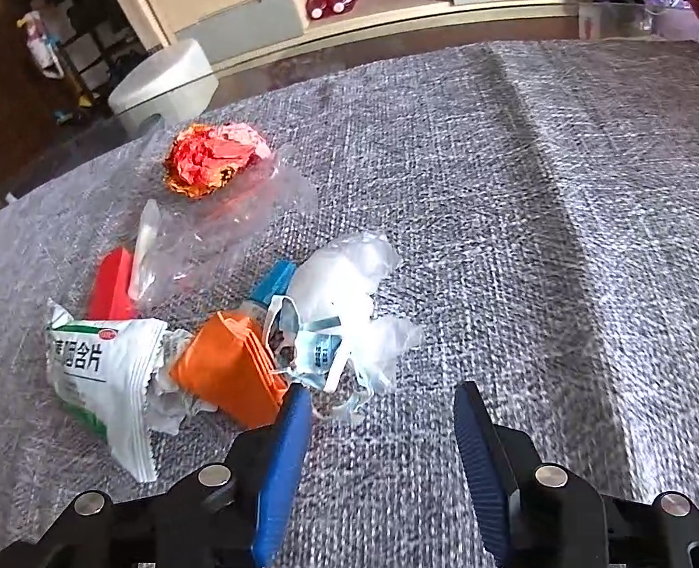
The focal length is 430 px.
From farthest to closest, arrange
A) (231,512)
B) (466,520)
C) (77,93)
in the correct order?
(77,93), (466,520), (231,512)

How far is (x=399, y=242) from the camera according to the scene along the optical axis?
0.200m

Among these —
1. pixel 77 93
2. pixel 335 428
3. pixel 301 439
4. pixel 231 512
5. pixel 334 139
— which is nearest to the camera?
pixel 231 512

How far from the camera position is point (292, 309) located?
15.0cm

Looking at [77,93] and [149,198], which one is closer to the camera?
[149,198]

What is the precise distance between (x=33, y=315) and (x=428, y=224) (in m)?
0.294

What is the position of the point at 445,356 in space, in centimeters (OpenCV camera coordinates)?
(3.7, 2.8, 16.1)

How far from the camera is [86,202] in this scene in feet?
1.114

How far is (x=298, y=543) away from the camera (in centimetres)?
13.3

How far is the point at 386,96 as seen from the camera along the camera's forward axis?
282 millimetres

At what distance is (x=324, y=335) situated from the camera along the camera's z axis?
146 millimetres

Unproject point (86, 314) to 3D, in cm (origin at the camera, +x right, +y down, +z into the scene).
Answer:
(-17.2, 1.9, 24.2)

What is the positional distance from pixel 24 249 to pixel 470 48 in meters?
0.450

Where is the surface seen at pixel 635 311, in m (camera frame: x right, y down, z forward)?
(0.113, 0.011, 0.144)

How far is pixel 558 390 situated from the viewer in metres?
0.138

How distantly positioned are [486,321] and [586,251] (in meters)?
0.054

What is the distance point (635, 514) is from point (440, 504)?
7.9 cm

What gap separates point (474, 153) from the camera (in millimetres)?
225

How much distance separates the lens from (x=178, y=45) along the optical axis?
1192 mm

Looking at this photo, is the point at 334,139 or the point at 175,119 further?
the point at 175,119

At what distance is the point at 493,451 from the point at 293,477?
0.146 ft

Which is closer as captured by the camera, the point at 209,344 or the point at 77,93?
the point at 209,344

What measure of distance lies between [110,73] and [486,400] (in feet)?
7.444
